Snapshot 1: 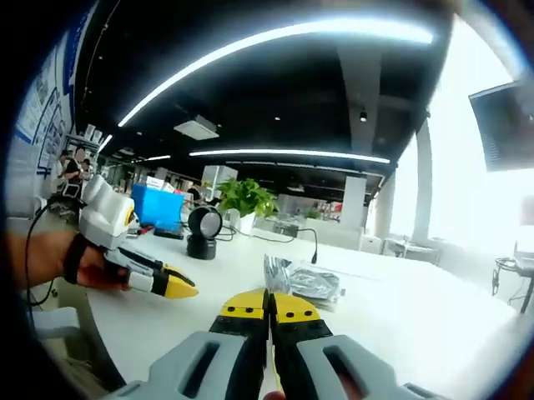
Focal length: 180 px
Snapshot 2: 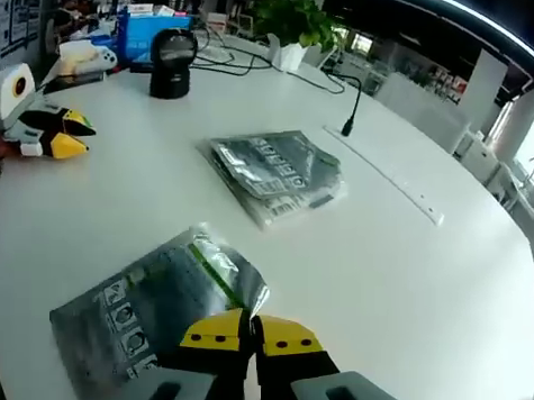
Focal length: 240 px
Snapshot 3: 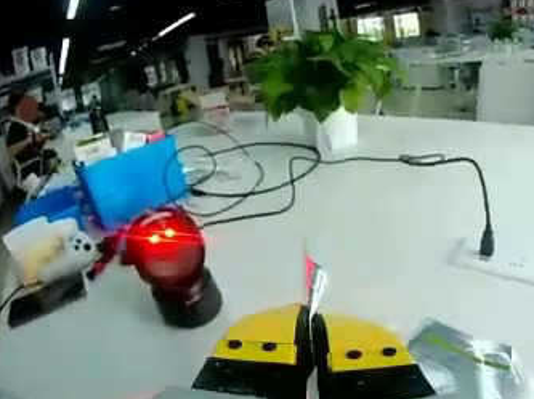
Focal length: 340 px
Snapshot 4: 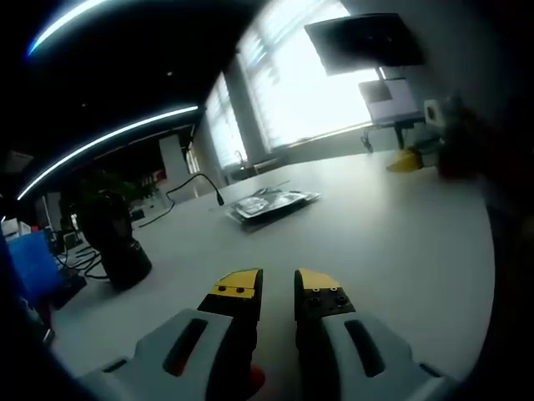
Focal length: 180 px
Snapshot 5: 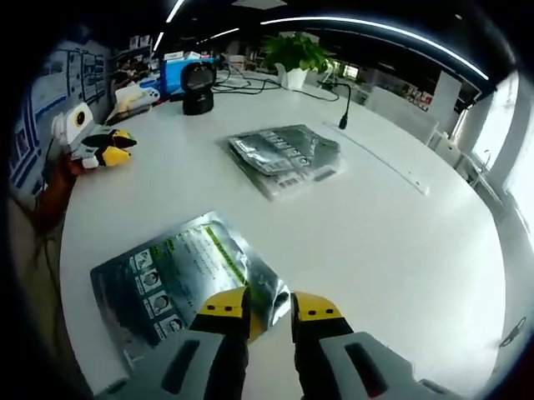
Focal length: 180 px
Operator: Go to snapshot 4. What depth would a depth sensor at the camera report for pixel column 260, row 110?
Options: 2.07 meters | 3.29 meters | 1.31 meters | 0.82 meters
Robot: 2.07 meters
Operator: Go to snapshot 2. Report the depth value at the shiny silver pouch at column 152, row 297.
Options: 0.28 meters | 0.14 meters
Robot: 0.14 meters
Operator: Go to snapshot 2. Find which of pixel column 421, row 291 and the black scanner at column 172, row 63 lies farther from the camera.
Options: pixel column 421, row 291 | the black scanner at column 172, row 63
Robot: the black scanner at column 172, row 63
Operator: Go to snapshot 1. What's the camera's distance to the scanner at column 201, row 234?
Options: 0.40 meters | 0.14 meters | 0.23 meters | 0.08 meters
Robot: 0.40 meters
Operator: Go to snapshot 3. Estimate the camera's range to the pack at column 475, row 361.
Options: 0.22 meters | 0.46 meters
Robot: 0.22 meters
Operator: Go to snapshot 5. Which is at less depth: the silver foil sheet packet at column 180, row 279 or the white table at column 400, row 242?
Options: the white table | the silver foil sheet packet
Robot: the silver foil sheet packet
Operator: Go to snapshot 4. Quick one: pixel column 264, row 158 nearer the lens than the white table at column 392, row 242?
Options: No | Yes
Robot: No
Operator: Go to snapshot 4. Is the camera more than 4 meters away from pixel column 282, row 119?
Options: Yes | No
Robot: No
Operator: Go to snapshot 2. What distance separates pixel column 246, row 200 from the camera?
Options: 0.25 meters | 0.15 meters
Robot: 0.25 meters
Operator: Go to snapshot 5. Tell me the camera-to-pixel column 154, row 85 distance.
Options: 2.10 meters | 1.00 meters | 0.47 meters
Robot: 0.47 meters
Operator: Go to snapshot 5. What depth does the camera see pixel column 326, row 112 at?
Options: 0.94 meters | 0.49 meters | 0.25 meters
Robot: 0.49 meters
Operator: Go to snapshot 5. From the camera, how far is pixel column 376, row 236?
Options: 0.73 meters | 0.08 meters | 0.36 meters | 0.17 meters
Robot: 0.17 meters
